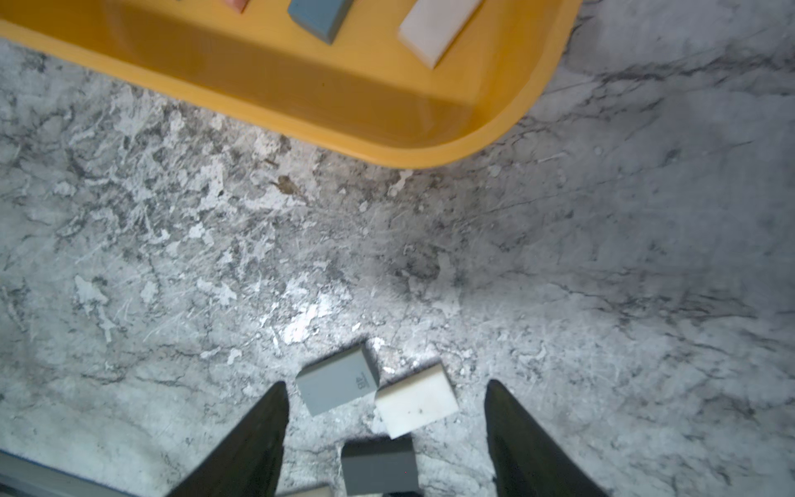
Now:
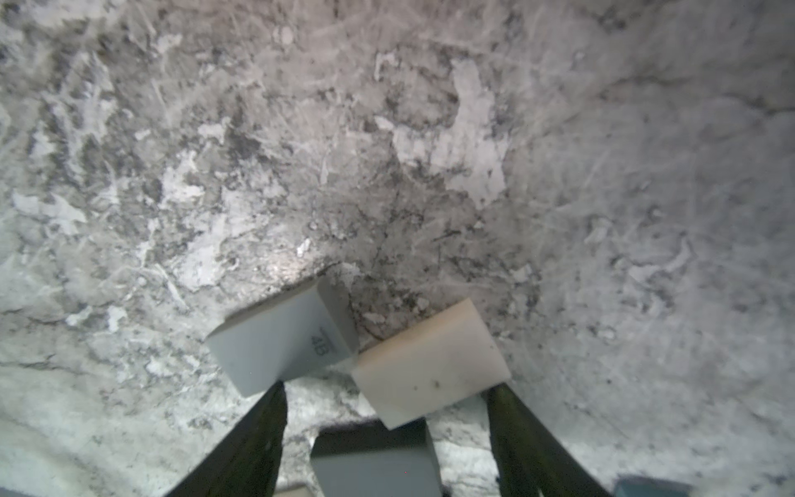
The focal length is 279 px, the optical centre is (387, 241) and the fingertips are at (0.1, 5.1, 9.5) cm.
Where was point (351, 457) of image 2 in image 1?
[367, 457]
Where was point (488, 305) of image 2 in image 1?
[450, 368]
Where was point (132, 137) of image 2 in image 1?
[277, 261]
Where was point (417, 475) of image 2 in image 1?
[405, 472]
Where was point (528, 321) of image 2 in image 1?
[471, 380]
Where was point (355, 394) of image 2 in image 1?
[371, 417]
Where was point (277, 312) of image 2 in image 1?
[339, 362]
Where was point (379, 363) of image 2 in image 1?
[390, 396]
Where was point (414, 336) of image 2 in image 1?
[410, 382]
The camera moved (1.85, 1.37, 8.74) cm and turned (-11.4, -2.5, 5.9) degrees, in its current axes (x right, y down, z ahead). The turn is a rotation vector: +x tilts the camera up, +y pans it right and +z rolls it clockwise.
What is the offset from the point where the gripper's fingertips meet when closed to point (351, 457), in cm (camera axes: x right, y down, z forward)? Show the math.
Match in image 1: (367, 457)
Lens distortion: small
Corrected for the turn = (367, 457) rotated by (11.4, 2.5, -5.9) degrees = (398, 379)
Parallax in y = 379 − 457 = -78 px
Pixels from centre = 379 − 241 = 138 px
Depth = (focal length × move down − pixels from centre × move ahead) / parallax = (279 × 1.37 − 138 × 8.74) / (-78) = (382.23 − 1206.12) / (-78) = -823.89 / (-78) = 10.6 cm
Right of the camera ≈ -1.4 cm
Down from the camera ≈ 7.7 cm
Offset = (right, down, depth) − fingertips = (-1.4, 7.7, 10.6) − (0.1, 5.1, 9.5) = (-1.5, 2.6, 1.1) cm
Between the fingers? no
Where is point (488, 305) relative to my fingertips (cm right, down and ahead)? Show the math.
Match in image 1: (450, 368)
Lens distortion: small, but non-square pixels can throw off triangulation
Estimated depth ≈ 8.8 cm
Right of the camera = (x − centre x) × depth / focal length = (488 − 387) × 8.8 / 279 = 3.2 cm
Down from the camera = (y − centre y) × depth / focal length = (305 − 241) × 8.8 / 279 = 2.0 cm
Offset = (right, down, depth) − fingertips = (3.2, 2.0, 8.8) − (0.1, 5.1, 9.5) = (3.1, -3.1, -0.7) cm
Between the fingers? no
